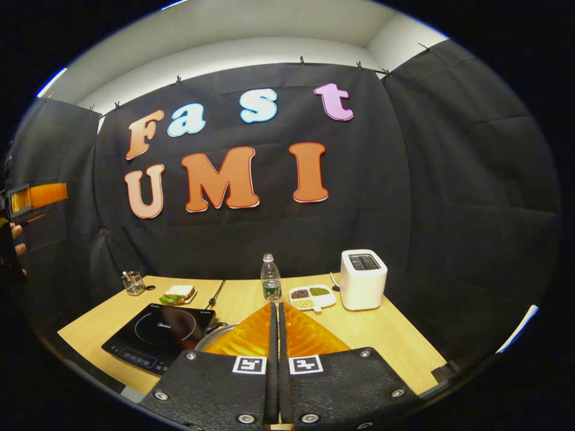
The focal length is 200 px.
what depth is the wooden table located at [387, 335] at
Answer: 0.351 m
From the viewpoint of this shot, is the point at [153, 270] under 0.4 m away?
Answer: No
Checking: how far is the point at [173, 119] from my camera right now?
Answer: 0.740 m
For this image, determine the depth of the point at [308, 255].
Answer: 0.860 m
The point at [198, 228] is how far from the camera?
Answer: 0.820 m
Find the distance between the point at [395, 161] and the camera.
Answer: 0.809 m
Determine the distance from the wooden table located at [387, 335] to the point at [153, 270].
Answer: 1.100 m
